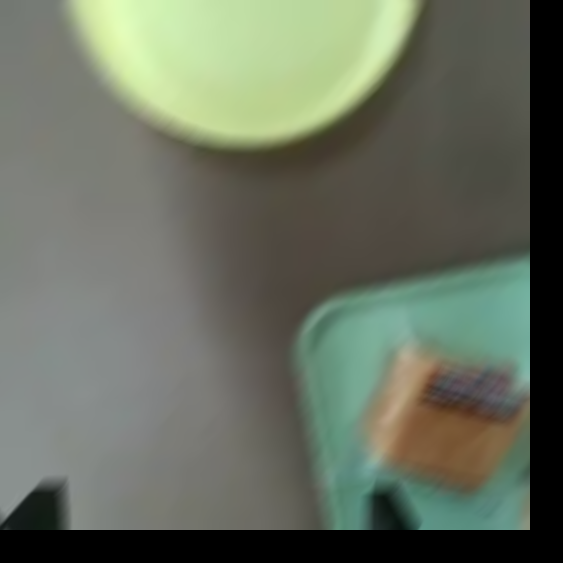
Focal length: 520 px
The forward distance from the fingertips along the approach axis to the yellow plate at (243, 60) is 6.3 inches.
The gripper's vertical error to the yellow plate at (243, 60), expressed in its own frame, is 7.2 inches up.
